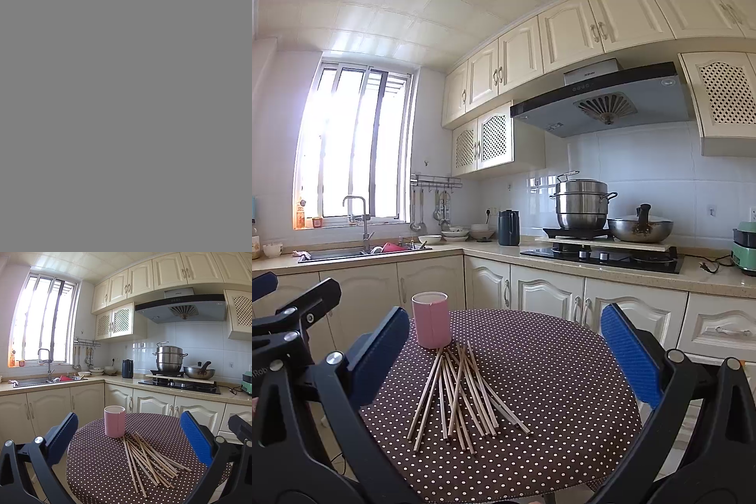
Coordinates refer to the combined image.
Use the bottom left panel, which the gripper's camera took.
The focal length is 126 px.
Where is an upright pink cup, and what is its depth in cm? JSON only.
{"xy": [114, 420], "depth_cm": 43.8}
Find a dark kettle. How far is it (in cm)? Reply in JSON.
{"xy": [127, 368], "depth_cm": 152.1}
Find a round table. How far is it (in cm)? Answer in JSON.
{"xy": [97, 469], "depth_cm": 27.6}
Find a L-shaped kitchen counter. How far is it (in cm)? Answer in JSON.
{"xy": [123, 381], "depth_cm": 127.3}
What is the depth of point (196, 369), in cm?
94.2
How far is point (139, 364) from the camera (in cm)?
180.8
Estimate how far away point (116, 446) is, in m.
0.393
